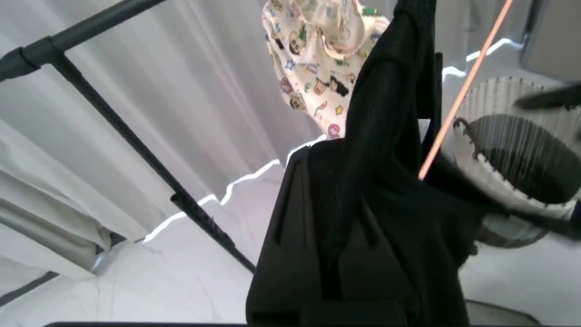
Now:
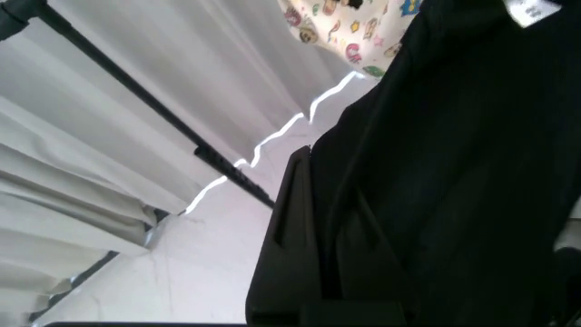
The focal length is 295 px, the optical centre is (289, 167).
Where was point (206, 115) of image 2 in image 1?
[185, 148]
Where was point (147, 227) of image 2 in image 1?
[99, 250]
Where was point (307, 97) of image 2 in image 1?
[285, 146]
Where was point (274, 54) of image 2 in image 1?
[261, 103]
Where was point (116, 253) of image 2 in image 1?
[56, 275]
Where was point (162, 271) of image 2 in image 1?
[105, 300]
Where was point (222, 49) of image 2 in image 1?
[213, 90]
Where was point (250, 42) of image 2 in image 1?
[240, 88]
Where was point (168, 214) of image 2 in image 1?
[124, 240]
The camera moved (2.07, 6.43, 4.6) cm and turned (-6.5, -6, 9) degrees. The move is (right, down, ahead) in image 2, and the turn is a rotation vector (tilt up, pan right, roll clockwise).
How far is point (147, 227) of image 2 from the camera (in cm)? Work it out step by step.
Same point in image 1: (99, 250)
Lens distortion: small
Corrected for the turn = (99, 250) rotated by (6.5, 6, -9) degrees = (156, 235)
Parallax in x = 156 − 147 = 9 px, too small to triangulate
Estimated depth ≈ 176.9 cm
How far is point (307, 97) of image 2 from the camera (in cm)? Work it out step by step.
Same point in image 1: (285, 146)
Lens distortion: small
Corrected for the turn = (285, 146) rotated by (6.5, 6, -9) degrees = (310, 110)
Parallax in y = 110 − 97 = 13 px
Pixels from centre = 110 − 167 = -57 px
Depth = (focal length × move down − pixels from centre × move ahead) ÷ parallax = (295 × 6.43 − (-57) × 4.6) ÷ 13 = (1896.85 − (-262.2)) ÷ 13 = 2159.05 ÷ 13 = 166.1 cm
